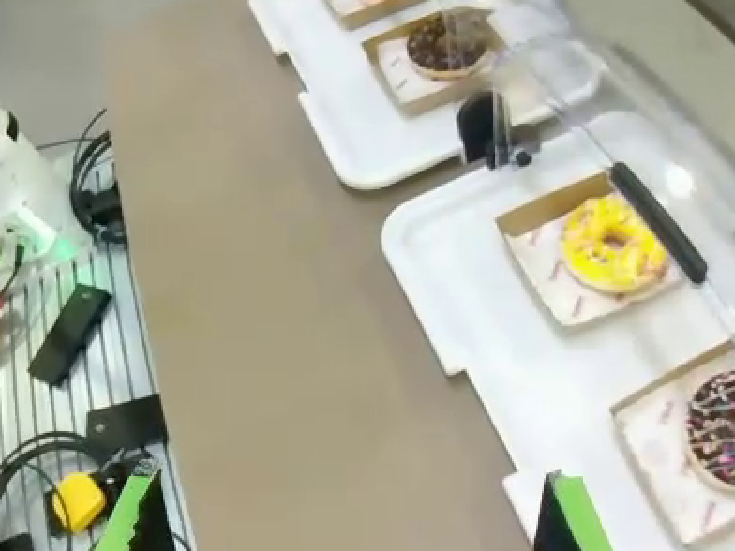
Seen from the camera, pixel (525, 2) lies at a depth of 57 centimetres.
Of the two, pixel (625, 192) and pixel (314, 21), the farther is pixel (314, 21).
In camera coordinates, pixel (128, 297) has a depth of 89 centimetres.
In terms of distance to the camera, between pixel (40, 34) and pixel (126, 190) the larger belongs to pixel (40, 34).
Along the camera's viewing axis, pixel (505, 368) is 56 centimetres out.
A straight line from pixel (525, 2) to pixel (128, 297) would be 63 centimetres long.
